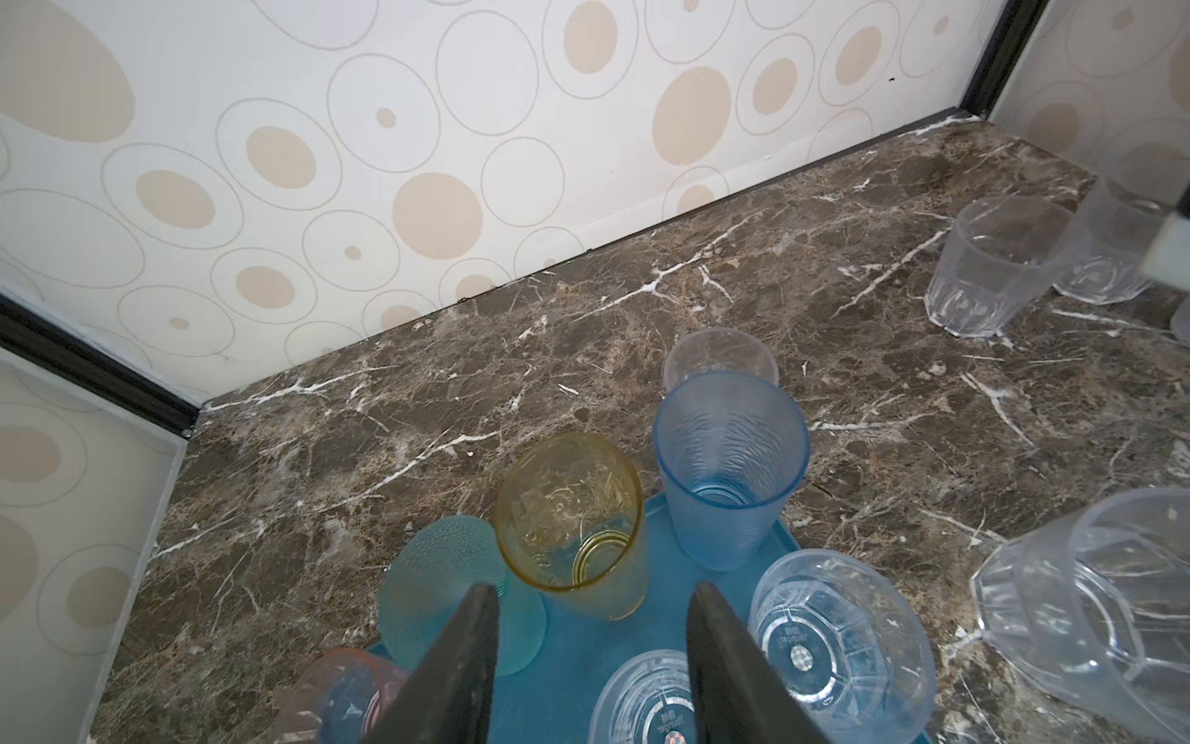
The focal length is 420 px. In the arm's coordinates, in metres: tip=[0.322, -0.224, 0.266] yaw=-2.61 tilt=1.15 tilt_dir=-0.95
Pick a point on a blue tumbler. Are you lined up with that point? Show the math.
Blue tumbler: pixel (721, 515)
Spot straight below the gripper: (645, 681)
Gap right in the image ≈ 0.049 m
Gap up in the image ≈ 0.061 m
Image right, in the arm's axes = (cos(yaw), sin(yaw)) = (cos(-2.61), sin(-2.61)) = (-0.862, -0.507)
Image up, in the arm's axes = (-sin(yaw), cos(yaw)) = (0.507, -0.862)
Move = gap right × image right + gap up × image up = 0.049 × (-0.862, -0.507) + 0.061 × (0.507, -0.862) = (-0.011, -0.077) m
Goal = tip + move = (0.322, -0.224) + (-0.011, -0.077) = (0.311, -0.301) m
Distance to move = √((-0.011)² + (-0.077)²) = 0.078 m
Lined up (within 0.02 m)? 0.078 ≥ 0.02, so no
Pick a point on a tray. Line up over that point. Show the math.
Tray: pixel (539, 714)
Spot straight below the gripper: (645, 681)
Gap right in the image ≈ -0.081 m
Gap up in the image ≈ -0.011 m
Image right, in the arm's axes = (cos(yaw), sin(yaw)) = (cos(-2.61), sin(-2.61)) = (-0.862, -0.507)
Image up, in the arm's axes = (-sin(yaw), cos(yaw)) = (0.507, -0.862)
Move = gap right × image right + gap up × image up = -0.081 × (-0.862, -0.507) + (-0.011) × (0.507, -0.862) = (0.064, 0.051) m
Goal = tip + move = (0.322, -0.224) + (0.064, 0.051) = (0.386, -0.173) m
Distance to move = √(0.064² + 0.051²) = 0.082 m
Lined up to begin with (within 0.02 m)? 0.082 ≥ 0.02, so no
